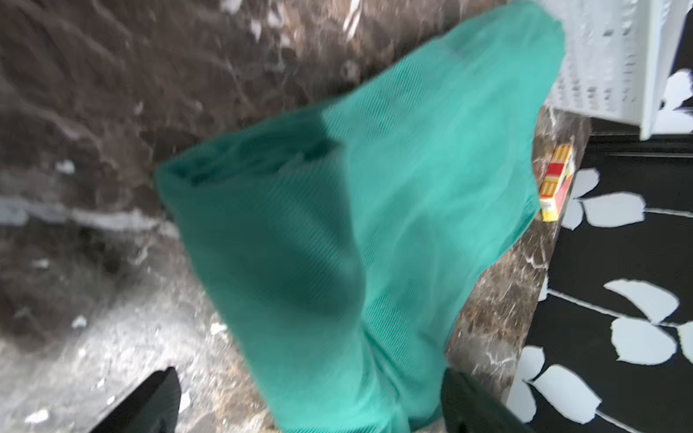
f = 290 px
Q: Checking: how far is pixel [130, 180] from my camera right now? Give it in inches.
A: 4.2
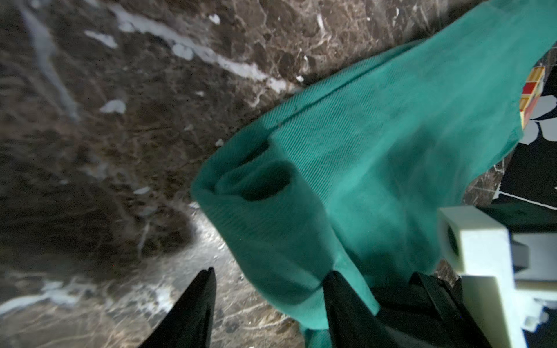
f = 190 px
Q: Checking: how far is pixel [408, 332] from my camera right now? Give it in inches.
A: 4.7
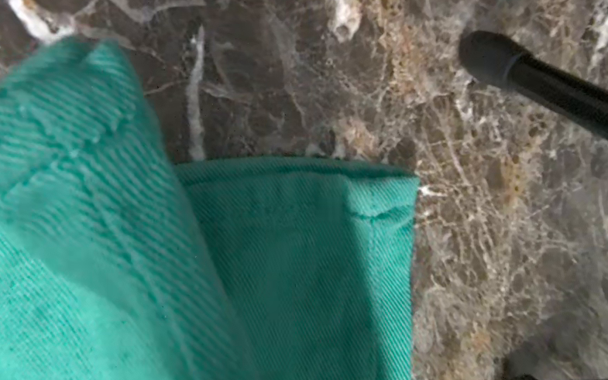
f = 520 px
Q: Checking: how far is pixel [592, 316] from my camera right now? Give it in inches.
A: 10.5
